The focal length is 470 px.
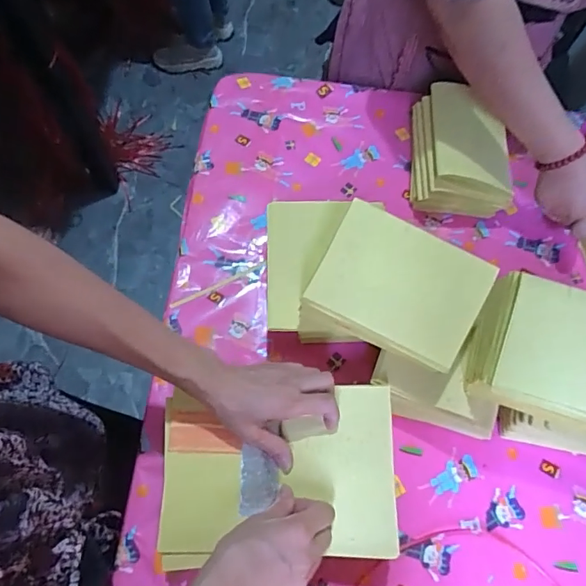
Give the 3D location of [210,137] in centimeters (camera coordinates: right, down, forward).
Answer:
(-12.1, -22.9, 69.0)

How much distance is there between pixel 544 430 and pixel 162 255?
120.2 centimetres

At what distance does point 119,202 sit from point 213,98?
2.947 feet

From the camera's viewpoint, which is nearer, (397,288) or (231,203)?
(397,288)

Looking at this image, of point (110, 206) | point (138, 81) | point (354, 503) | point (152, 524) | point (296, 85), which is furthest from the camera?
point (138, 81)

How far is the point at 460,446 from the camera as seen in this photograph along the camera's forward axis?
56.2 centimetres

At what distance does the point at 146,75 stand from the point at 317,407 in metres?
1.614

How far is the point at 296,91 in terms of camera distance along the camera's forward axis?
724 mm

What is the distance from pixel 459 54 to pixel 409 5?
16.9 centimetres

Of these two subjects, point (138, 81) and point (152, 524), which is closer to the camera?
point (152, 524)

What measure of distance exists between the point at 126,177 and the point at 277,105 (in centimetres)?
95.8

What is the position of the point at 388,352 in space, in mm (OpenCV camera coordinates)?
(109, 68, 534)

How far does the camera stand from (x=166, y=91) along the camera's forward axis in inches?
67.22

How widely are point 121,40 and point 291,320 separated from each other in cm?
161.2

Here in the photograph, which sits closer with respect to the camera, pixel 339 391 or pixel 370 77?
pixel 339 391

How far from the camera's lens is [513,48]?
0.513 metres

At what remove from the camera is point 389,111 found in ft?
2.377

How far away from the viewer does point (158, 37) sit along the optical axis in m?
1.693

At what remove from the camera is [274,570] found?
387 millimetres

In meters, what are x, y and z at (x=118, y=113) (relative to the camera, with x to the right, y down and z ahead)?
(-0.583, -0.598, 1.564)

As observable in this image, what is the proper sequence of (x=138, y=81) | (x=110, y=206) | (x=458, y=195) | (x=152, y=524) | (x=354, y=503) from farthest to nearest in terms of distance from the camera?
1. (x=138, y=81)
2. (x=110, y=206)
3. (x=458, y=195)
4. (x=152, y=524)
5. (x=354, y=503)

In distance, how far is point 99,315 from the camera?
39.6cm

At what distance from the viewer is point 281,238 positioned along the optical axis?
1.904 feet
